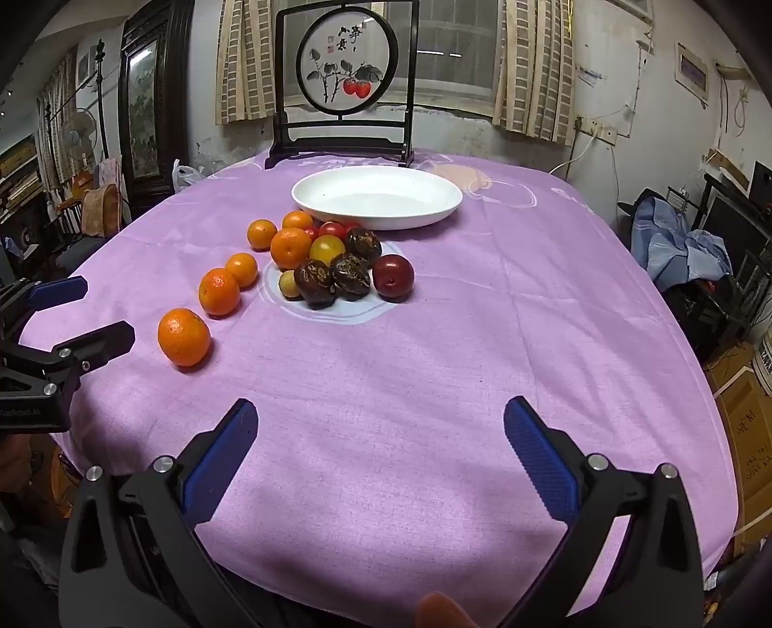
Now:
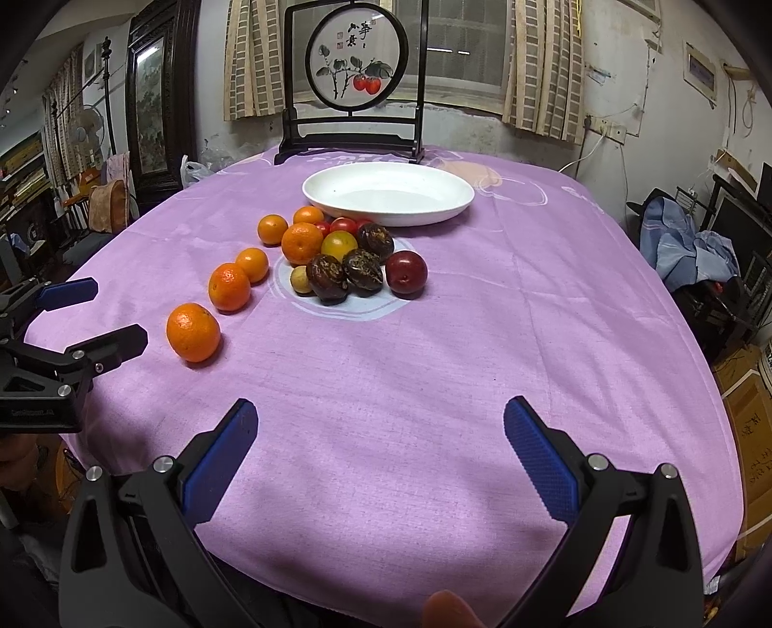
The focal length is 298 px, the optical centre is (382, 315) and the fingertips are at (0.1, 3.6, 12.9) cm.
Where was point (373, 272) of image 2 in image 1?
[360, 276]
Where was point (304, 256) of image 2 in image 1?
[292, 261]
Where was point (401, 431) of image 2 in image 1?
[388, 433]
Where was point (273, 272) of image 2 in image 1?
[263, 276]
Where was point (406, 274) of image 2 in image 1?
[393, 277]
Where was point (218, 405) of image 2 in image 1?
[210, 408]
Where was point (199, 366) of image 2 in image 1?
[190, 371]
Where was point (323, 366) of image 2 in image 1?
[312, 369]
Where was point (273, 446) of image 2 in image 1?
[262, 448]
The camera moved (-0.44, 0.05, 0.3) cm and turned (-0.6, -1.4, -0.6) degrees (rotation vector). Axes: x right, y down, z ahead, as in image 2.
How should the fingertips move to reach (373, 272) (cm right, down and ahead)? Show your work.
In image 1: (360, 276)
Lens distortion: small
With the camera's turn undone = (360, 276) rotated by (0.6, 1.4, 0.6) degrees = (368, 273)
Shift in x = 368 - 373 = -5 px, too small to triangulate
Depth ≈ 25.7 cm
Right of the camera = (x - centre x) · depth / focal length = (373 - 382) · 25.7 / 298 = -0.8 cm
Down from the camera = (y - centre y) · depth / focal length = (272 - 315) · 25.7 / 298 = -3.7 cm
From the fingertips = (right, down, depth) - fingertips = (-0.8, -3.7, 25.7) - (0.1, 3.6, 12.9) = (-0.9, -7.3, 12.8) cm
Between the fingers? no
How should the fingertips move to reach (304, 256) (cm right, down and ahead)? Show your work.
In image 1: (292, 261)
Lens distortion: small
With the camera's turn undone = (292, 261) rotated by (0.6, 1.4, 0.6) degrees = (300, 257)
Shift in x = 300 - 304 = -4 px, too small to triangulate
Depth ≈ 28.8 cm
Right of the camera ≈ -7.9 cm
Down from the camera ≈ -5.9 cm
From the fingertips = (right, down, depth) - fingertips = (-7.9, -5.9, 28.8) - (0.1, 3.6, 12.9) = (-8.0, -9.5, 15.9) cm
Between the fingers? no
